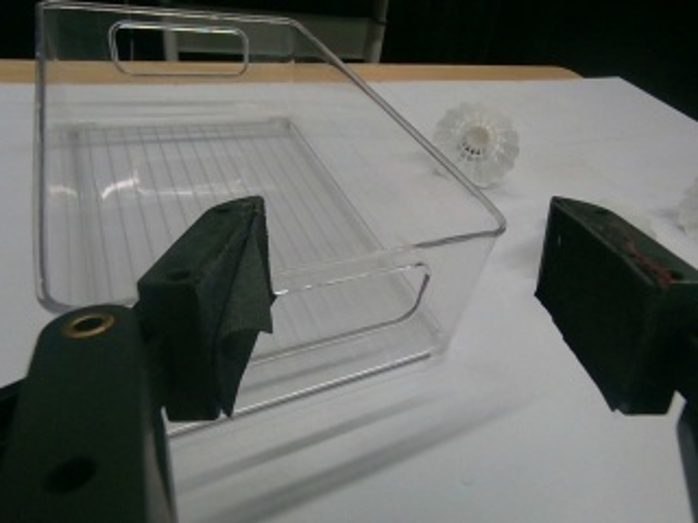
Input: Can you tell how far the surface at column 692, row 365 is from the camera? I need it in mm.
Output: 72 millimetres or so.
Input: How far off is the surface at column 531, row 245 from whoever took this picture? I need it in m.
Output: 0.313 metres or so.
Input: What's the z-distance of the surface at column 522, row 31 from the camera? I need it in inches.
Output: 51.9 inches from the camera.
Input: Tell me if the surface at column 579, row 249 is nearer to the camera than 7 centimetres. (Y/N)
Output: N.
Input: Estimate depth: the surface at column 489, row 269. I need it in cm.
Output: 28.6 centimetres from the camera.
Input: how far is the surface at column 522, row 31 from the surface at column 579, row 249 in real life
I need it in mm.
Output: It comes to 1463 millimetres.
